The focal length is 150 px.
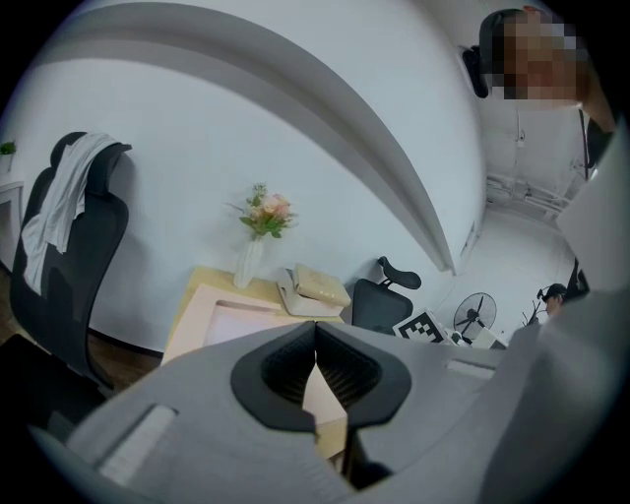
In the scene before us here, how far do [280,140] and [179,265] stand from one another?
593mm

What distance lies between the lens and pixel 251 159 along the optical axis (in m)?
0.433

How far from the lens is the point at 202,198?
41.0cm

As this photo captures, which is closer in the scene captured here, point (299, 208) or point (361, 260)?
point (299, 208)

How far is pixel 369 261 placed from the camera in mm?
928

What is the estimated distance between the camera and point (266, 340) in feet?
0.251

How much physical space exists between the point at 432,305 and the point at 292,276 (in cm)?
334.2

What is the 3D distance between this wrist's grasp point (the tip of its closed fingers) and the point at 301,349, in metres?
0.033

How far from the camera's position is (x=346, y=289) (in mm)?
938

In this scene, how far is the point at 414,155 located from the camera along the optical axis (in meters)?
0.527

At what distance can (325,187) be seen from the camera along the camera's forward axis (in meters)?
0.591

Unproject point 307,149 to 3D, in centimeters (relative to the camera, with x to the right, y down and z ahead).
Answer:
(-3.5, -38.3, 49.5)

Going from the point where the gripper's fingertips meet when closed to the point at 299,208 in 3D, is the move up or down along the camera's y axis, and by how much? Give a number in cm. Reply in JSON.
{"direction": "up", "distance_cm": 22.5}

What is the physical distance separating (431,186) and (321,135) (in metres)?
0.663

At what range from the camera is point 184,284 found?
0.478 meters

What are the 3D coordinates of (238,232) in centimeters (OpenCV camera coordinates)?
(-29.1, -6.7, 51.4)

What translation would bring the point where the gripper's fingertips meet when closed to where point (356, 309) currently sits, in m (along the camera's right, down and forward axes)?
(0.223, 0.288, 0.702)

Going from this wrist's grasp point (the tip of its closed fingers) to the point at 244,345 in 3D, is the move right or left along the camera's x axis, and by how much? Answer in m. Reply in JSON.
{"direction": "left", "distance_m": 0.048}

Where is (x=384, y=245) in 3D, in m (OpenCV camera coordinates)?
(0.447, -0.034, 0.934)

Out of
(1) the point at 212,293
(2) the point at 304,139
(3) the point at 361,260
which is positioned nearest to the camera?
(1) the point at 212,293

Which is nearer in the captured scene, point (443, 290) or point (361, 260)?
point (361, 260)

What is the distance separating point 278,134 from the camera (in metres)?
0.430

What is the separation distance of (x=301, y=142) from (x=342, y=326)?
595mm

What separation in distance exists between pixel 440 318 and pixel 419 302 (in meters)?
1.057

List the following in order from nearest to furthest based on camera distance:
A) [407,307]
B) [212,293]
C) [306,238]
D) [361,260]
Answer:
[212,293] < [306,238] < [361,260] < [407,307]

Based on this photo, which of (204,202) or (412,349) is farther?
(204,202)

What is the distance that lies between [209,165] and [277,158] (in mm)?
230
